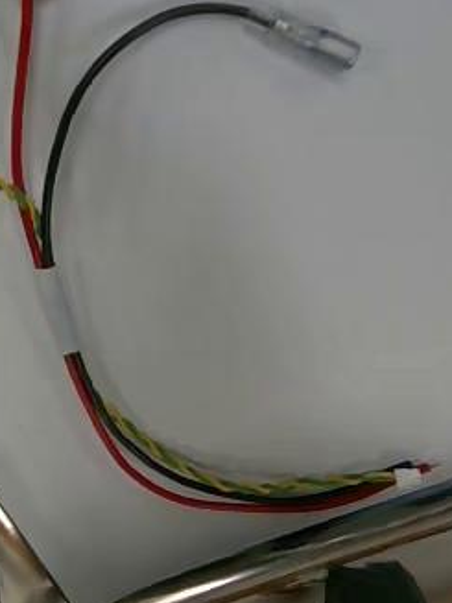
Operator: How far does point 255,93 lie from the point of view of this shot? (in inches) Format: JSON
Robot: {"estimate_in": 6}
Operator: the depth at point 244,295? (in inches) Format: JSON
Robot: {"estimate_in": 6}
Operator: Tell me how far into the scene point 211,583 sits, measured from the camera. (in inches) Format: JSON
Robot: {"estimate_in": 8}
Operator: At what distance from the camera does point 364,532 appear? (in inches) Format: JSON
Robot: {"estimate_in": 8}
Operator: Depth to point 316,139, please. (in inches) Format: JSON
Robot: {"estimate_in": 6}
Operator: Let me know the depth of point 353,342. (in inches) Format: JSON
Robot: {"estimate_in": 7}
